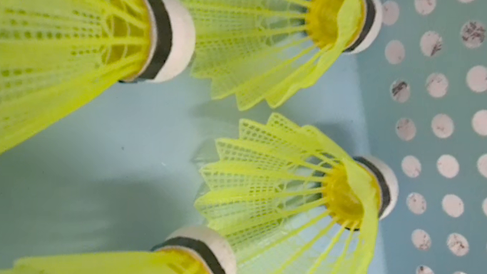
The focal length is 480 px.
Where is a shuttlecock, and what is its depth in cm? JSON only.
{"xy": [298, 198], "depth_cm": 18.4}
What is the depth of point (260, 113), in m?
0.185
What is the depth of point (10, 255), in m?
0.140
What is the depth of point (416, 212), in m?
0.203
